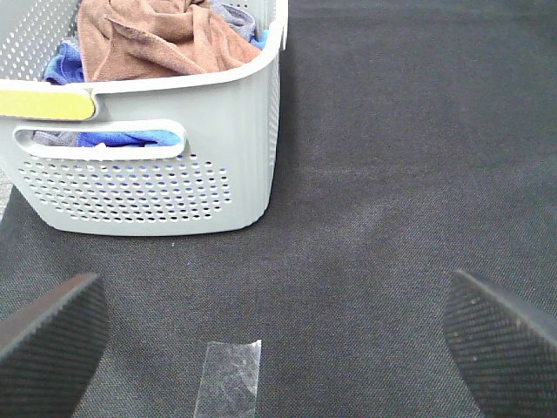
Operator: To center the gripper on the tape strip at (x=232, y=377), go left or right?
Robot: left
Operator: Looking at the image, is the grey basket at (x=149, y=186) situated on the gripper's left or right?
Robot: left
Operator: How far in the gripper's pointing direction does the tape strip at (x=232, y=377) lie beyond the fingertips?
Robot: 16.5 cm
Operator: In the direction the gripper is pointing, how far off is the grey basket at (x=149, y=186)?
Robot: 23.4 cm
